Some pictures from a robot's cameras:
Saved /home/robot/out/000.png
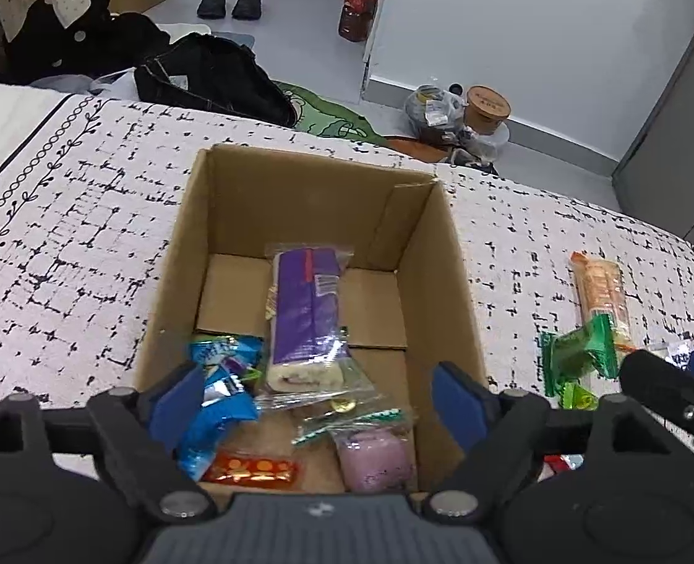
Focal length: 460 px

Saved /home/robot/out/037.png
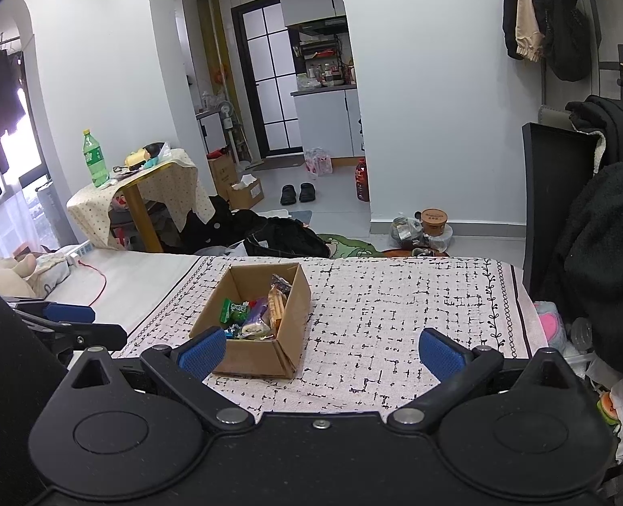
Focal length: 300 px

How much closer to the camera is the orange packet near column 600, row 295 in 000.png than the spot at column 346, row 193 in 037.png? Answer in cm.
181.6 centimeters
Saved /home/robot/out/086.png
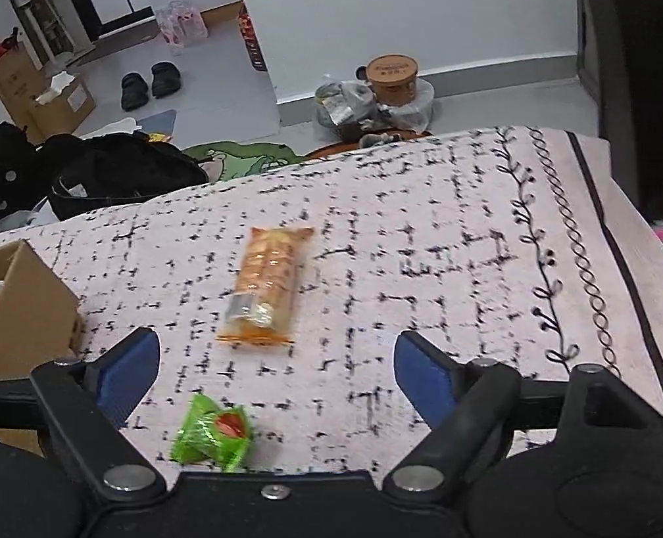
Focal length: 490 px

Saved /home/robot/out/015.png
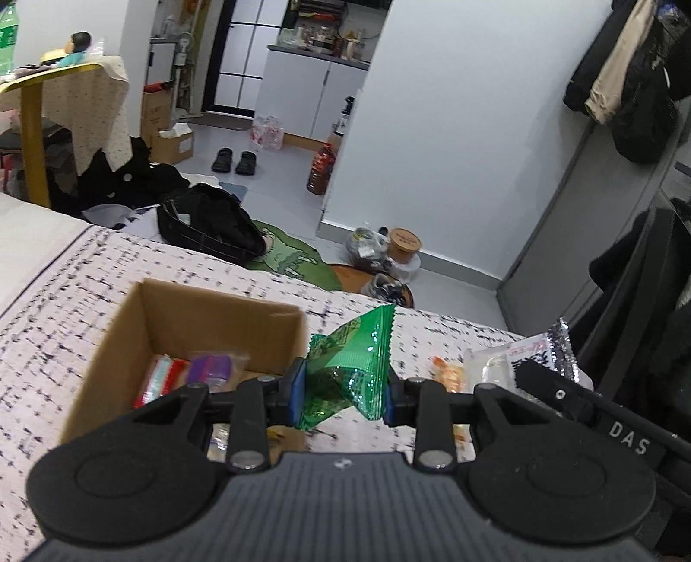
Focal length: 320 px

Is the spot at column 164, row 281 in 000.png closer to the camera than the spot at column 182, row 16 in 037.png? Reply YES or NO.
YES
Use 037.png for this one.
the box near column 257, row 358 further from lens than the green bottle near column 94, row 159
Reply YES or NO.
NO
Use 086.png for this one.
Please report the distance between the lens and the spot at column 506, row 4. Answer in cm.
111.6 centimeters
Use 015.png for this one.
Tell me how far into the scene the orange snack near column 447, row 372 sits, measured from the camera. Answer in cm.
33.5 centimeters
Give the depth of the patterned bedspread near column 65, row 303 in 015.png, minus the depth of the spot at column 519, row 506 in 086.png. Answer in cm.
23.3 centimeters
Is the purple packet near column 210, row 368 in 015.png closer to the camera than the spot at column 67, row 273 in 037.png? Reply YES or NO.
YES
